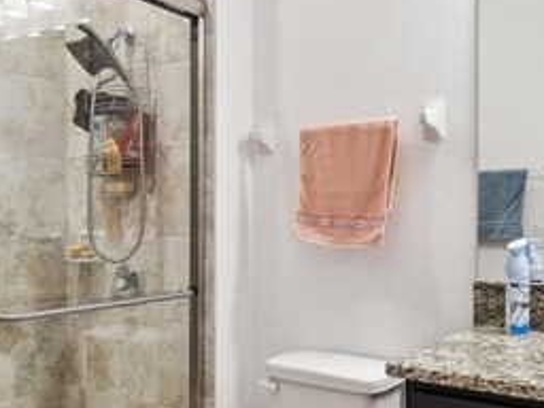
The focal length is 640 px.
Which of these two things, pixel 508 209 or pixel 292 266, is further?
pixel 292 266

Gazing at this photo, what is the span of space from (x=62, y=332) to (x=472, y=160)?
4.14 feet

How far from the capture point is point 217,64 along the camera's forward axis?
2092mm

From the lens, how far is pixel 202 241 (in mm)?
2115

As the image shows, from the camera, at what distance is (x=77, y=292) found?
6.06 ft

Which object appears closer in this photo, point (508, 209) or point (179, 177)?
point (508, 209)

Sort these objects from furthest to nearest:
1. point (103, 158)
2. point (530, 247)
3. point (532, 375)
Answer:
1. point (103, 158)
2. point (530, 247)
3. point (532, 375)

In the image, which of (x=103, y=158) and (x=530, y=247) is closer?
(x=530, y=247)

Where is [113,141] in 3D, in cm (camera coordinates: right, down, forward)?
(-47, -19, 195)

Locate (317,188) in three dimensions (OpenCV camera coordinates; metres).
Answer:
(0.14, -0.05, 1.95)

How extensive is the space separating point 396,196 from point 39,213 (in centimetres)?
100

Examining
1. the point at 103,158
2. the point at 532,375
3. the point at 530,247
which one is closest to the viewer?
the point at 532,375

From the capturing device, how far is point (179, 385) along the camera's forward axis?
2082 millimetres

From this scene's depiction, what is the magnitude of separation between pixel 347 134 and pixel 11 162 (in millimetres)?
930

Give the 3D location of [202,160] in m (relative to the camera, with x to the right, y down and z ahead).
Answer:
(-0.22, -0.14, 2.11)

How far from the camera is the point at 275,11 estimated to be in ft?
7.04

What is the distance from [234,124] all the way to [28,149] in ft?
2.20

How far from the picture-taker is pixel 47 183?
5.83ft

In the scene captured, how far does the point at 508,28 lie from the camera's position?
66.2 inches

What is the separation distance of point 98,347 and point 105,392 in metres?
0.15

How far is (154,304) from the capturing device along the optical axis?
6.68 ft

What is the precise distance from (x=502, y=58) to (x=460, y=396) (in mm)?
947

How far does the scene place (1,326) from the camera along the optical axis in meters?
1.67
